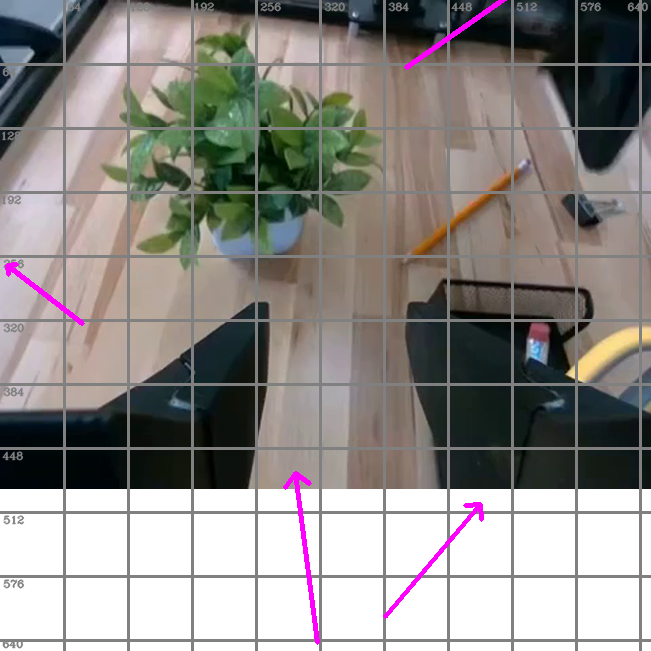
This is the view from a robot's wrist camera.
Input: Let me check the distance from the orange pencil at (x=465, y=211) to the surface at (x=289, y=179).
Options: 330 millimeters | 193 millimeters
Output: 193 millimeters
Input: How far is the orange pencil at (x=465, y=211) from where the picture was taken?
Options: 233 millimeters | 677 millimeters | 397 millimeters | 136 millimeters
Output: 397 millimeters
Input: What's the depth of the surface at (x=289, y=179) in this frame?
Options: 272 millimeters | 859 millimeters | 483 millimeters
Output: 272 millimeters
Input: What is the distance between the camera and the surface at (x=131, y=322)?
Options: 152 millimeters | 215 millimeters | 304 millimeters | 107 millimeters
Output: 304 millimeters
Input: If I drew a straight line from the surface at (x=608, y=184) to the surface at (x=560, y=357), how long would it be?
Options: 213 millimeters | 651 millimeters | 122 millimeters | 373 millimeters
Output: 213 millimeters
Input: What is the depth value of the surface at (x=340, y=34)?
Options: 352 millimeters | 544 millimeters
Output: 544 millimeters
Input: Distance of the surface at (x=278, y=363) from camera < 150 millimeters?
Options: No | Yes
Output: No
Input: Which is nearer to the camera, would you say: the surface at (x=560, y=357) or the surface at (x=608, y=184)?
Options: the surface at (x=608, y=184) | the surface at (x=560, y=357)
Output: the surface at (x=560, y=357)
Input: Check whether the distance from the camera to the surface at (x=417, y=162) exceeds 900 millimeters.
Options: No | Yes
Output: No
